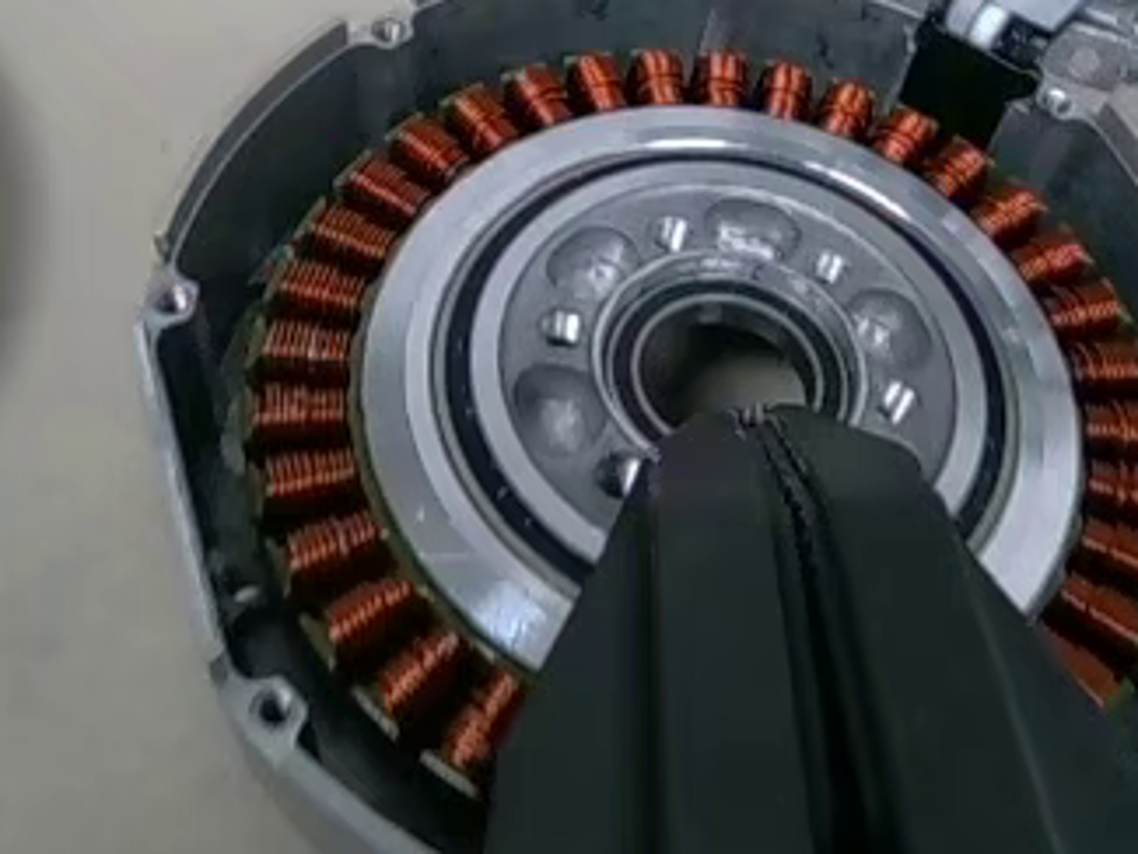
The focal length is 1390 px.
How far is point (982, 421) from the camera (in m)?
0.113
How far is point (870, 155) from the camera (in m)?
0.130
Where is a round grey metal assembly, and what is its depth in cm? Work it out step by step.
Pixel: (533, 309)
Endpoints: (363, 413), (1048, 336)
Span in the image = √((1048 - 363)² + (413 - 336)²) = 689 px
Physical span ≈ 5.9 cm
Depth = focal length × physical span / span in the image = 1390 × 5.9 / 689 = 11.9 cm
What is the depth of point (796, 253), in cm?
12.2
